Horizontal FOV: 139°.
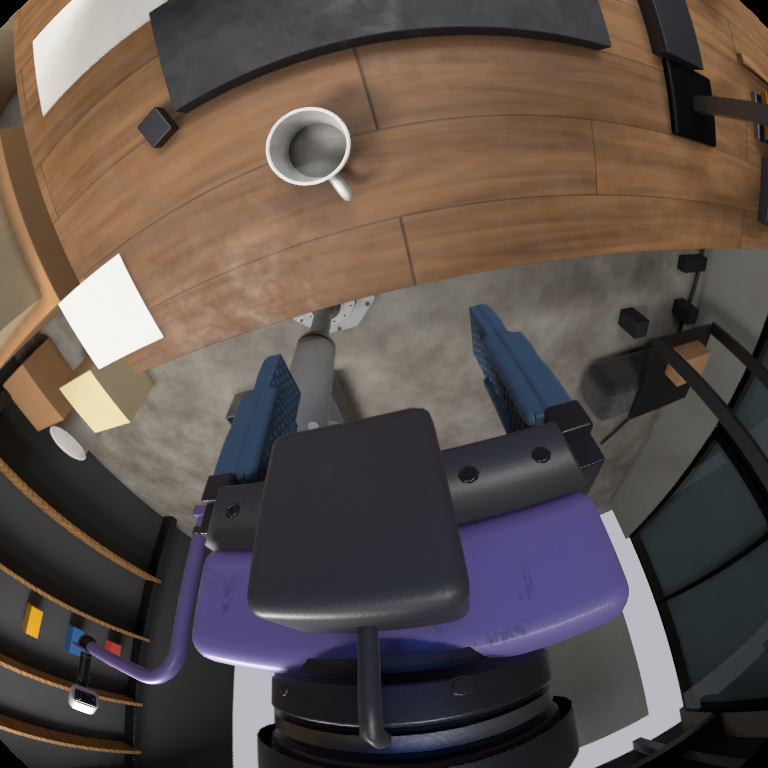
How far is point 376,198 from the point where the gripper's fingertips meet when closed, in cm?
32.3

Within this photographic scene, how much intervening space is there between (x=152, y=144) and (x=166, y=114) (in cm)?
4.8

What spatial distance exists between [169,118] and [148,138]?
1.57 inches

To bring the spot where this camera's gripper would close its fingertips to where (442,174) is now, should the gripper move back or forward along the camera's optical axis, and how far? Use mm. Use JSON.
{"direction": "forward", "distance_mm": 202}

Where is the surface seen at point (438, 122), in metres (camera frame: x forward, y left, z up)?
(0.311, -0.072, 0.344)

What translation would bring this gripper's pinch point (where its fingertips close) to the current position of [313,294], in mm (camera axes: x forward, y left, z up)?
(306, 106, 121)

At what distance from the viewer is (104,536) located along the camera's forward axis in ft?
5.65

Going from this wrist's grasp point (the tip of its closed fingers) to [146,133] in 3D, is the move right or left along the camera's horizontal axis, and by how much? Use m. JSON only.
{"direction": "left", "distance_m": 0.324}

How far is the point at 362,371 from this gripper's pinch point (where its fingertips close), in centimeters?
138.0

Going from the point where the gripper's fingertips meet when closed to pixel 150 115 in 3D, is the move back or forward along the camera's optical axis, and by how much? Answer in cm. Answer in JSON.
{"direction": "forward", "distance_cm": 7.2}

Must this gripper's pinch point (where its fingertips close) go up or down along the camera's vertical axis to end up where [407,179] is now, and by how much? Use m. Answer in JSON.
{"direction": "up", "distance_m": 0.259}

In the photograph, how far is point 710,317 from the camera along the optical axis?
123.7cm

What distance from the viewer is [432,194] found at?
378 millimetres

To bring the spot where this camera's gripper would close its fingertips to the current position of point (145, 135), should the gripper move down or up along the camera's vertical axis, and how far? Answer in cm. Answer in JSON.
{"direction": "up", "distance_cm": 32.6}

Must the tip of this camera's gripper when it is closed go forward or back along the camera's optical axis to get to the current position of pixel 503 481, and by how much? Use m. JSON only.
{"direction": "back", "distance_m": 0.094}

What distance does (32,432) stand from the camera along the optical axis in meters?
1.28

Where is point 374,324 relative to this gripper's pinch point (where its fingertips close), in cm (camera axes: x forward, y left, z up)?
(121.7, 3.9, 24.6)

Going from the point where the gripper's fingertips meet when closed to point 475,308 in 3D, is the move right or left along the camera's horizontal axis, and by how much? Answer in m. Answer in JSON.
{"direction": "right", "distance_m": 0.046}

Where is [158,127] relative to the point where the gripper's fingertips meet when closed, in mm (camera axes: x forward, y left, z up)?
(88, 302, 330)

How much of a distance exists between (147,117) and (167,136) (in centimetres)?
4.8
